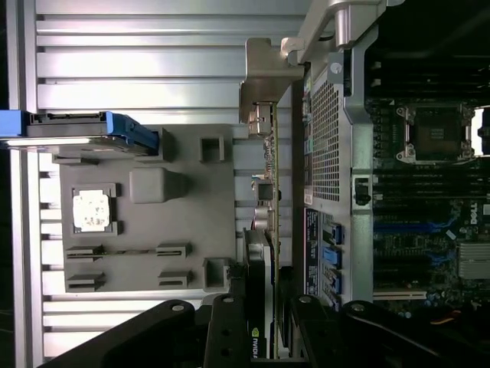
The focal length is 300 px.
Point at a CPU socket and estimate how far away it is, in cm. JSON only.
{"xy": [438, 129], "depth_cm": 36.9}
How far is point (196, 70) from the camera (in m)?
0.382
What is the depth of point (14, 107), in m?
0.381
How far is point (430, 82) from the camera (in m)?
0.368
